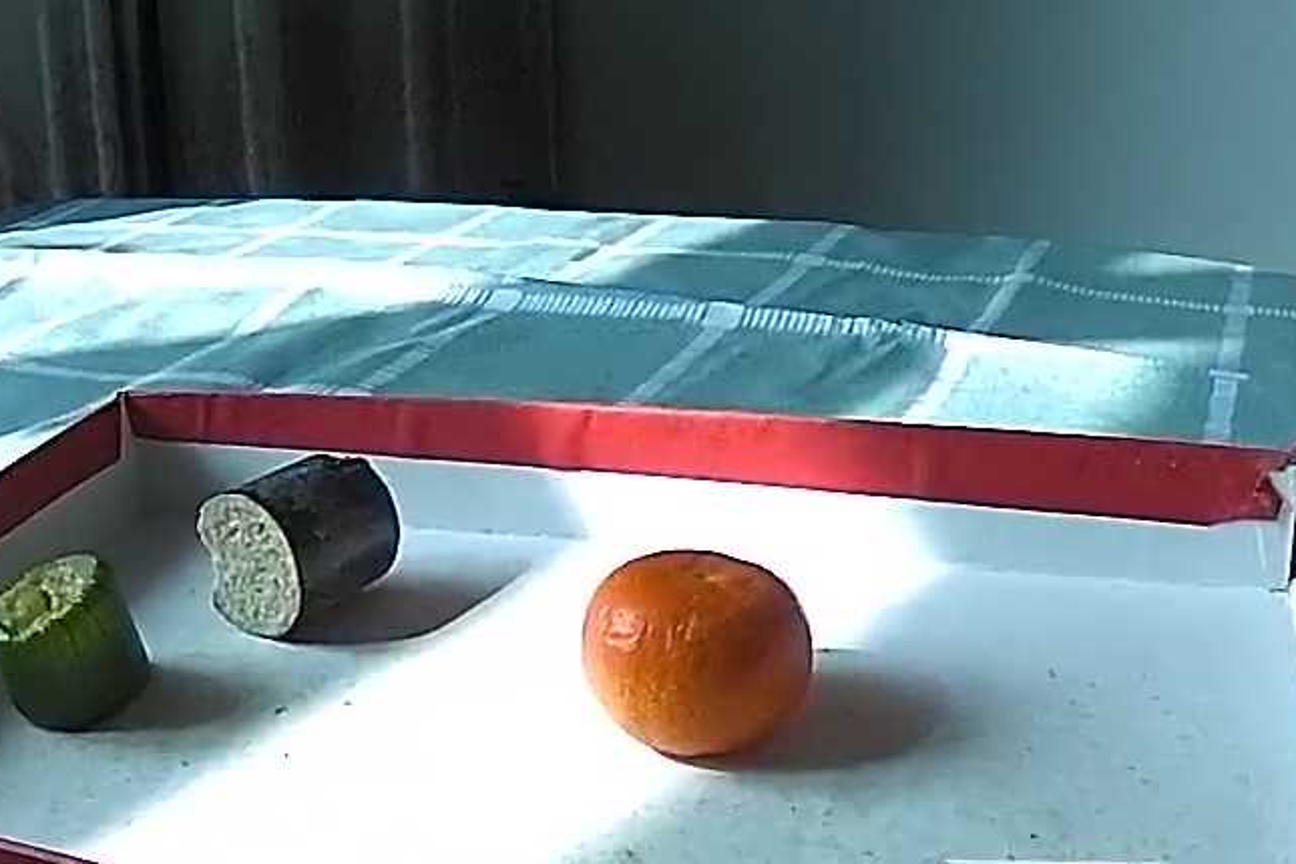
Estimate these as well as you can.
> Is the right half of the image free of the part of the tray @ (1077, 654)?
No
> To centre the tray @ (1077, 654) by trimming the frame, which side should I trim, left or right?
Left
